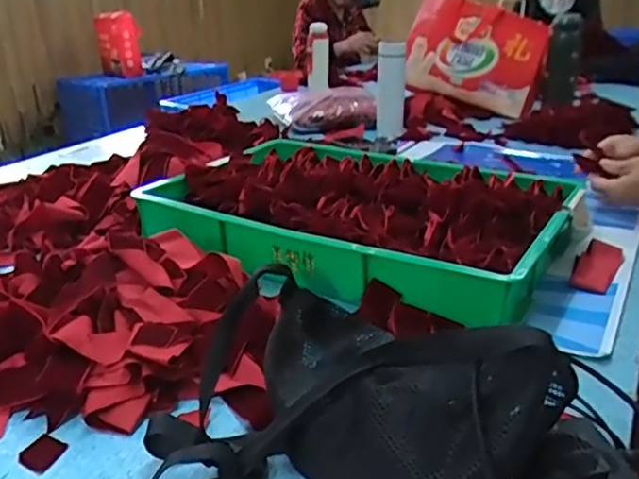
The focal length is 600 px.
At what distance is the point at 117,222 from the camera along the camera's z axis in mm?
934

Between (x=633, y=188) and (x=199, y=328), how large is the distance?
67.9 cm

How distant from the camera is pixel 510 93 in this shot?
63.30 inches

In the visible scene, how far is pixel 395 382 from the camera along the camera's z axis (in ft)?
1.409

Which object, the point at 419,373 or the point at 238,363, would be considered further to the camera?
the point at 238,363

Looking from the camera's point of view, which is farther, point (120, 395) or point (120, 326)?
point (120, 326)

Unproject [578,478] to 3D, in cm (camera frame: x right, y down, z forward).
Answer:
(16.7, 15.4, 39.1)

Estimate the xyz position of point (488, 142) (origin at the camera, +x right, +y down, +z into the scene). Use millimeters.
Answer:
(376, -216, 1347)

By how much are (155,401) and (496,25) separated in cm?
139.3

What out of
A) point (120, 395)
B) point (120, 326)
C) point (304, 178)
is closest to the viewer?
point (120, 395)

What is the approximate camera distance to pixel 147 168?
981 mm

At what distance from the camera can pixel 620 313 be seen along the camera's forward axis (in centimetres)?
66.3

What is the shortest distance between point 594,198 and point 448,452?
0.689m

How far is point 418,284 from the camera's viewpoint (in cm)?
65.0

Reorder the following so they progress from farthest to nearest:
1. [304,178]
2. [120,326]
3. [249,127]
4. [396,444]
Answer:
[249,127] → [304,178] → [120,326] → [396,444]

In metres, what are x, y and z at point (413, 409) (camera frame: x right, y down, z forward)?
(0.065, 0.117, 0.418)

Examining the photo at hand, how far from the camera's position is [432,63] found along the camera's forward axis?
1.778m

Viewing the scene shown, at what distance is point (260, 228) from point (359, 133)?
0.779 m

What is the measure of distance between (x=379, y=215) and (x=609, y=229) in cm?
33.2

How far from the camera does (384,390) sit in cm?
42.9

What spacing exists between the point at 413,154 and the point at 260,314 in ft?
2.941

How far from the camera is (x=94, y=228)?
2.986 feet

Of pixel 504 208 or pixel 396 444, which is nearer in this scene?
pixel 396 444
